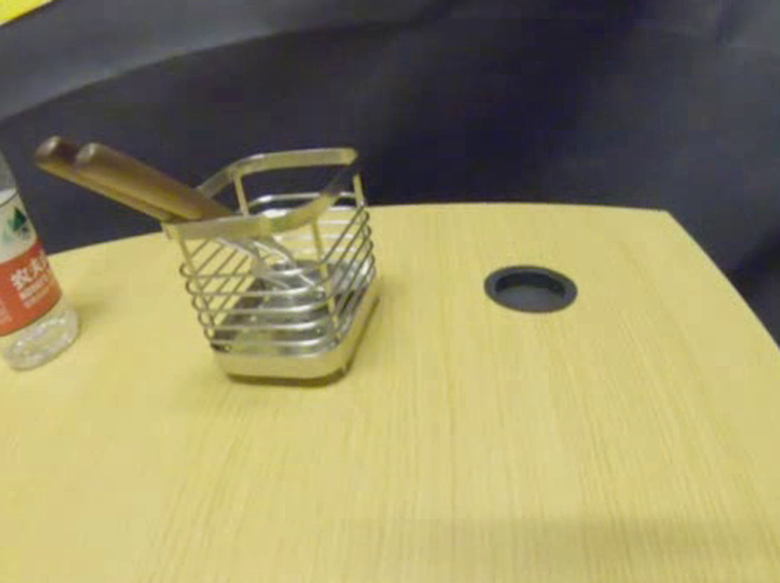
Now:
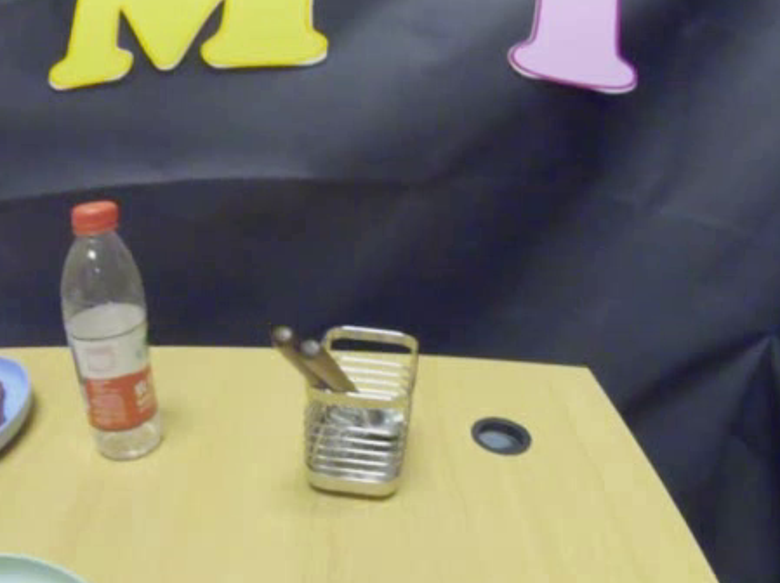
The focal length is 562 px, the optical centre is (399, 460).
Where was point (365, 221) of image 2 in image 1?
[353, 69]
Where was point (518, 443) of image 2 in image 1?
[556, 297]
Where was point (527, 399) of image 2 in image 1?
[574, 245]
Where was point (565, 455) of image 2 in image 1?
[626, 307]
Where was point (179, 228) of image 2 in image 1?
[136, 116]
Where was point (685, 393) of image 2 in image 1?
out of view
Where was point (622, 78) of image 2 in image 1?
out of view
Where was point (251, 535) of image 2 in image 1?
[128, 449]
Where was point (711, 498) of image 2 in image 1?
out of view
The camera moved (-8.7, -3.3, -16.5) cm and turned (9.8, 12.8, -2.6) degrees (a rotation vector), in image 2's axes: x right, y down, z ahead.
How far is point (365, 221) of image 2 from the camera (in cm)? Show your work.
Match in image 1: (353, 69)
Lens distortion: too large to triangulate
Depth by eye: about 64.1 cm
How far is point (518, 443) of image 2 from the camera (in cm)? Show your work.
Match in image 1: (556, 297)
Lens distortion: too large to triangulate
Depth by eye: about 51.3 cm
